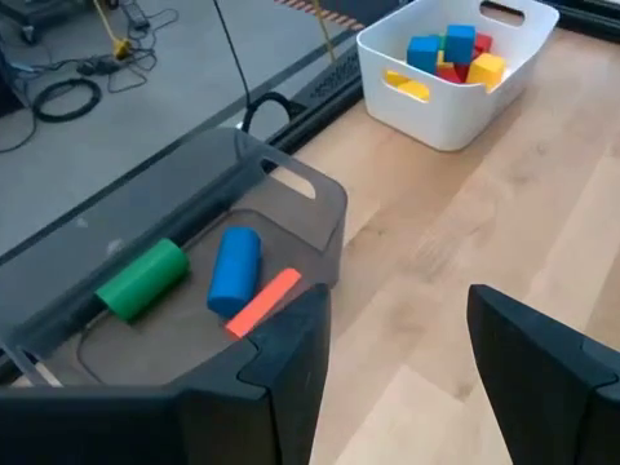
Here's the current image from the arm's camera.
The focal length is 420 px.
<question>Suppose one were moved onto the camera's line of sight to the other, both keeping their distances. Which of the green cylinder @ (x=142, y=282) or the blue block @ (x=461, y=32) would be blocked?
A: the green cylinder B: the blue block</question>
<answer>B</answer>
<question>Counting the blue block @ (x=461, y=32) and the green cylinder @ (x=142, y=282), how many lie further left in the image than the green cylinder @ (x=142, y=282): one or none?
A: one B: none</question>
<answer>B</answer>
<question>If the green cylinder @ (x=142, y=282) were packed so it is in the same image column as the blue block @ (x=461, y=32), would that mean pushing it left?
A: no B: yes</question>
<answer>A</answer>
